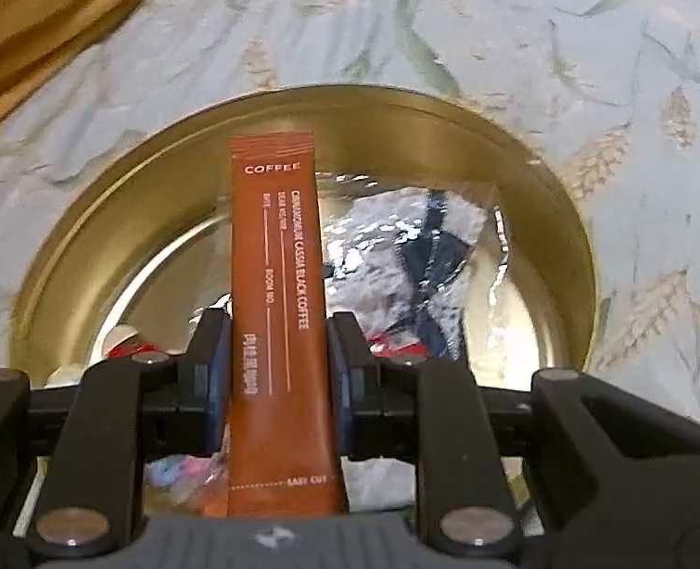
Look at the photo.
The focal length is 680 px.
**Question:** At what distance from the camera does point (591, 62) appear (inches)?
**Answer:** Point (591, 62) appears at a camera distance of 18.1 in.

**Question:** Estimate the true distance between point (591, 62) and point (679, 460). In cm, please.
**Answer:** The direct distance between point (591, 62) and point (679, 460) works out to 44.8 cm.

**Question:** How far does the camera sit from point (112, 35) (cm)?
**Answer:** In this image, the depth of point (112, 35) is roughly 52.3 cm.

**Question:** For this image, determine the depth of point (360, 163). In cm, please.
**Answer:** Seen from the camera, point (360, 163) lies at a depth of 36.6 cm.

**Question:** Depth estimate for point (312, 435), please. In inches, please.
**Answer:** Along the camera's viewing axis, point (312, 435) is 4.5 in out.

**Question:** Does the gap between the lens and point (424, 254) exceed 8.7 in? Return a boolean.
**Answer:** True

